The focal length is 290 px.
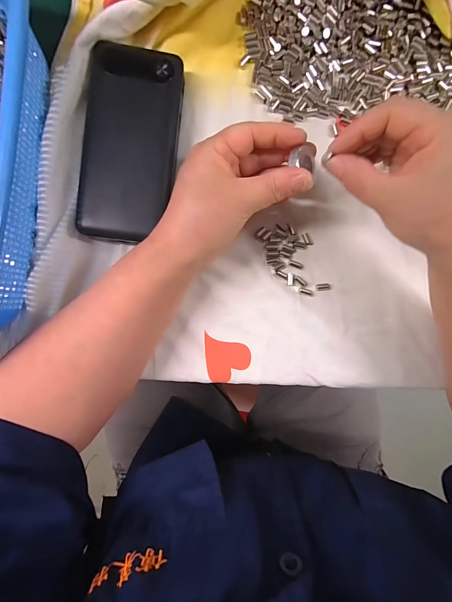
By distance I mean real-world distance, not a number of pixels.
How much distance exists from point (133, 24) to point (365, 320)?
0.32 meters

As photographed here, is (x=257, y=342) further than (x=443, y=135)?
Yes

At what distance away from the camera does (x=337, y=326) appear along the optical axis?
10.35 inches

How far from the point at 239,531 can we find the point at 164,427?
239mm

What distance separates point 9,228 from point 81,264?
2.22 inches

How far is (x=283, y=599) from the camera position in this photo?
0.486 ft

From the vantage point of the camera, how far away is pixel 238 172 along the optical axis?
8.64 inches

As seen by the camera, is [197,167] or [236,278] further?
[236,278]

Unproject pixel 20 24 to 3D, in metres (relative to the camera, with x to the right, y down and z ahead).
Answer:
(-0.128, -0.173, 0.178)

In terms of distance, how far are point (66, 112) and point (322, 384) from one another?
0.31 meters

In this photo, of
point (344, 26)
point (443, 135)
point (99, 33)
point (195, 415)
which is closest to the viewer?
point (443, 135)

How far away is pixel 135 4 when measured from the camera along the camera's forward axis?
0.710 ft

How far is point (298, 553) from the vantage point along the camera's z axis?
0.627ft

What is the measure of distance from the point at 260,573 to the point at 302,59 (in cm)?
38.9

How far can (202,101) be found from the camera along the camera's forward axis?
25.6 centimetres

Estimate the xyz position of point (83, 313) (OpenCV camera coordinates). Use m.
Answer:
(-0.098, 0.009, 0.197)

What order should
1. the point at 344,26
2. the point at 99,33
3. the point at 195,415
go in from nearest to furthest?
the point at 99,33, the point at 344,26, the point at 195,415

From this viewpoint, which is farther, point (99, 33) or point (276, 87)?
point (276, 87)

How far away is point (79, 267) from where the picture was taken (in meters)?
0.24

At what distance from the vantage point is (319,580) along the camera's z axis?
0.551ft

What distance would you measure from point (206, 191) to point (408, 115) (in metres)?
0.12

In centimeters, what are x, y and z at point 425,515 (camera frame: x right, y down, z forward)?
(13.8, 14.9, 19.7)

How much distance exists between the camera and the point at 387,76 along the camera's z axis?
25.9cm
